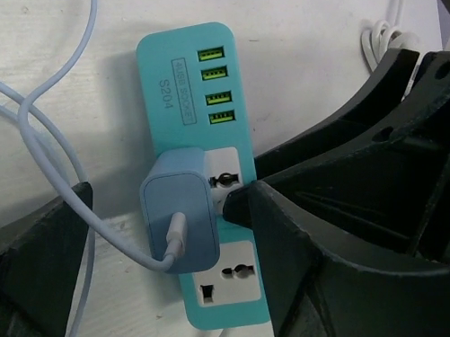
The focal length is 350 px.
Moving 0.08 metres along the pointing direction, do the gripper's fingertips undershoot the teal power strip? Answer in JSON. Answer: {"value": false}
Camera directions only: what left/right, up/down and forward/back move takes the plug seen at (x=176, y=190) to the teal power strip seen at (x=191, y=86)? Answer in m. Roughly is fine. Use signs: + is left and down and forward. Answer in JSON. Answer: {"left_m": -0.01, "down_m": -0.04, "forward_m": 0.03}
